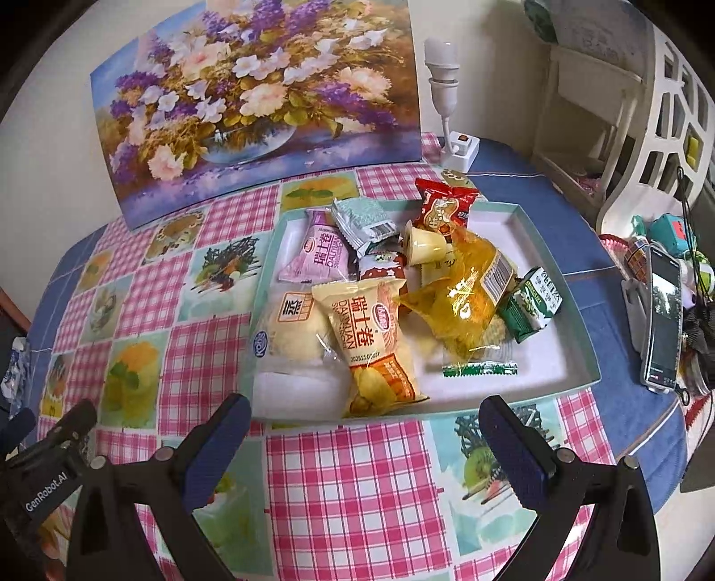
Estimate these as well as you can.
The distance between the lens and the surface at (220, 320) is 10in.
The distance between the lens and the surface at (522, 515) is 5in.
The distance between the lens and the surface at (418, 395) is 7in.
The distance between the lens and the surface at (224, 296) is 11in.
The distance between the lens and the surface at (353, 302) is 7in.
